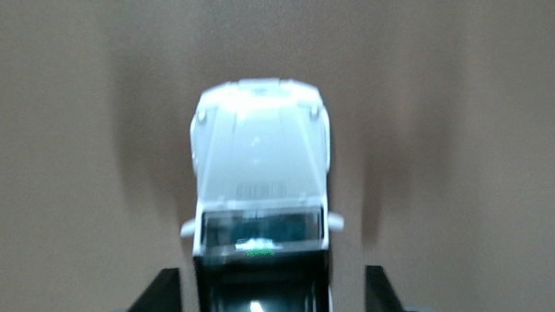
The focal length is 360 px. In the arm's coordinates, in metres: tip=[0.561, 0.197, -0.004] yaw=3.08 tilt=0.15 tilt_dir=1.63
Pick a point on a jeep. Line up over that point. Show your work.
Jeep: pixel (261, 196)
Going straight down, the gripper lands at: (274, 278)
Error right in the image: about -0.002 m
Error up in the image: about 0.050 m
Image right, in the arm's axes = (cos(yaw), sin(yaw)) = (cos(3.08), sin(3.08)) = (-0.998, 0.062)
Image up, in the arm's axes = (-sin(yaw), cos(yaw)) = (-0.062, -0.998)
Move = error right * image right + error up * image up = -0.002 * (-0.998, 0.062) + 0.050 * (-0.062, -0.998) = (-0.001, -0.050) m
Goal = tip + move = (0.561, 0.197) + (-0.001, -0.050) = (0.560, 0.147) m
Length of the move = sqrt((-0.001)^2 + (-0.050)^2) = 0.050 m
Lined up before the move (within 0.02 m)? 0.050 >= 0.02, so no
